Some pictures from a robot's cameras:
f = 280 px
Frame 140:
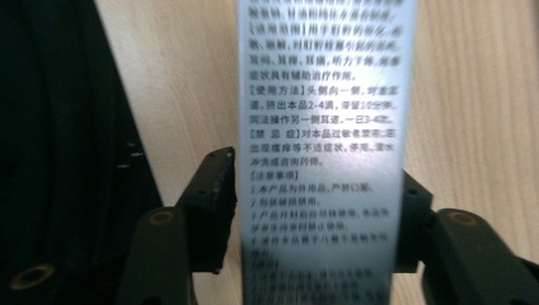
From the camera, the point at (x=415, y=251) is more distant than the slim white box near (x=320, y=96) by 2.4 cm.
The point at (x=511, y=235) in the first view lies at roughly 15.9 cm from the camera.
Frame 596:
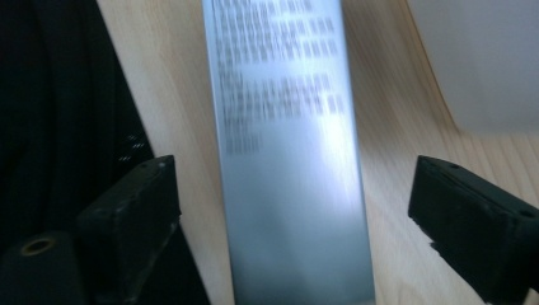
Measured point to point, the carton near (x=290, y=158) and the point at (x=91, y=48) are 16.3 cm apart.
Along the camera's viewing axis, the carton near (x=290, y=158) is 7.1 cm out.
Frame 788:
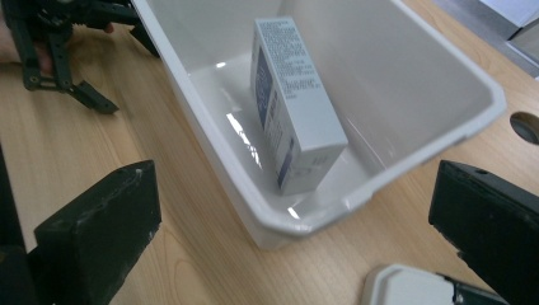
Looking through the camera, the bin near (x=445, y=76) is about 20.3 cm away.
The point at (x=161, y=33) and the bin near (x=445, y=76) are 20.8 cm apart.
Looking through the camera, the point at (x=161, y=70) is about 32.3 cm away.
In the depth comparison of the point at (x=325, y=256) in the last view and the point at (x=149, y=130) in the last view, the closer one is the point at (x=325, y=256) in the last view.
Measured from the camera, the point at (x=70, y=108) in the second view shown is 17.3 cm away.
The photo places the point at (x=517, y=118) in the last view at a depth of 34.3 cm.
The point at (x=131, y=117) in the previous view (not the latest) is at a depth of 16.7 cm.
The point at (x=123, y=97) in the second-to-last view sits 16.6 cm from the camera.
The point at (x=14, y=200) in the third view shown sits 24.1 cm from the camera.
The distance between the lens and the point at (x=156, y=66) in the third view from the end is 14.0 cm.
